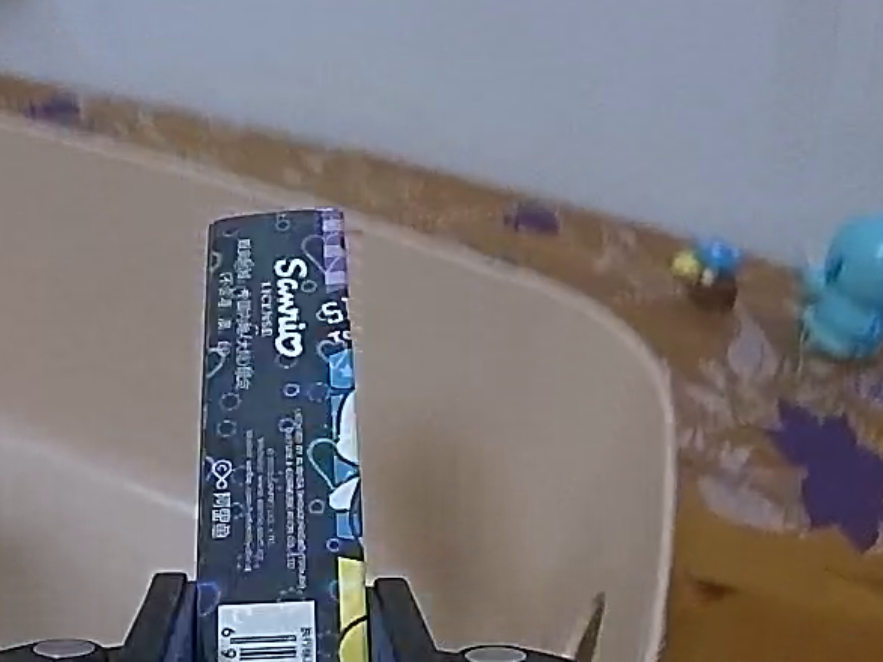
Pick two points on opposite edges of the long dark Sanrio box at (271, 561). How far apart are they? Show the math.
Real size ≈ 2.1 cm
Endpoints: (196, 561), (366, 561)
Apparent size = 366 - 196 = 170 px
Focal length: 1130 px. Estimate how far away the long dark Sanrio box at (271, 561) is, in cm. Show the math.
Distance from the camera = focal length · real size / apparent size = 1130 · 2.1 / 170 = 14.0 cm
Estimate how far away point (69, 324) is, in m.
0.336
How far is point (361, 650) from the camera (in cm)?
12.6
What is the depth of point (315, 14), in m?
0.531
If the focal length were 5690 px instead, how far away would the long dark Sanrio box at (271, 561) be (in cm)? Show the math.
Distance from the camera = focal length · real size / apparent size = 5690 · 2.1 / 170 = 70.3 cm
